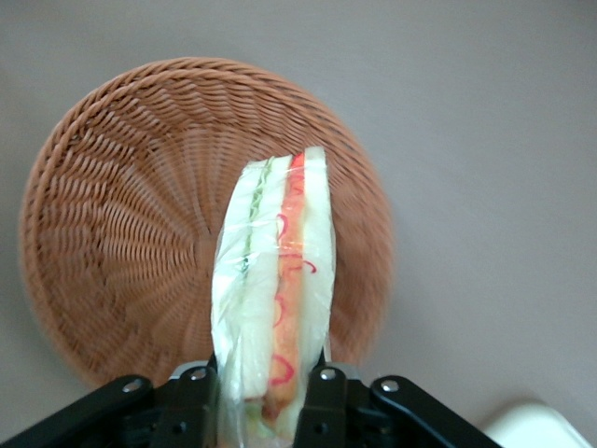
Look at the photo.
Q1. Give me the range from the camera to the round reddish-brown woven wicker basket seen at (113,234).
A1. 12.5 in from the camera.

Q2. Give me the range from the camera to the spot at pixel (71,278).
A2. 12.1 in from the camera.

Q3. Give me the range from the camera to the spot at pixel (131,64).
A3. 12.2 in from the camera.

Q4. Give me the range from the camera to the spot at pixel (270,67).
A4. 11.8 in from the camera.

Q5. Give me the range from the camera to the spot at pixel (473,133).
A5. 11.6 in from the camera.

